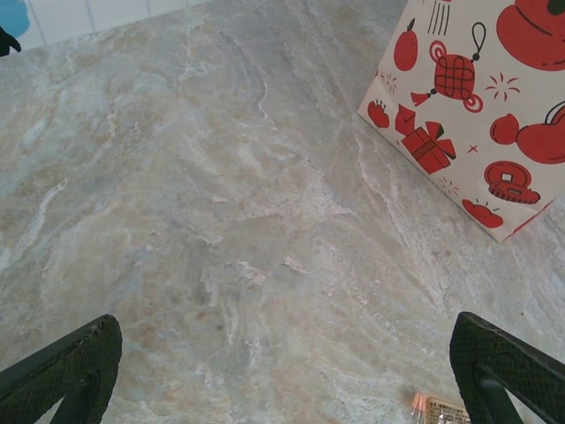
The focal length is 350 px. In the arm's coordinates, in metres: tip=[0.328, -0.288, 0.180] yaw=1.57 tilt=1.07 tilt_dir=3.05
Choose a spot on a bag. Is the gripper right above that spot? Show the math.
Bag: at (477, 116)
Going straight down, the gripper lands at: (242, 397)
Gap right in the image: about 0.169 m
Gap up in the image: about 0.193 m
Image right, in the arm's axes = (cos(yaw), sin(yaw)) = (cos(1.57), sin(1.57)) = (0.001, 1.000)
Image up, in the arm's axes = (-sin(yaw), cos(yaw)) = (-1.000, 0.001)
Move = gap right * image right + gap up * image up = 0.169 * (0.001, 1.000) + 0.193 * (-1.000, 0.001) = (-0.193, 0.169) m
Target = tip + move = (0.328, -0.288) + (-0.193, 0.169) = (0.135, -0.119) m
Length of the move = sqrt((-0.193)^2 + 0.169^2) = 0.257 m
Lined up (within 0.02 m)? 0.257 >= 0.02, so no
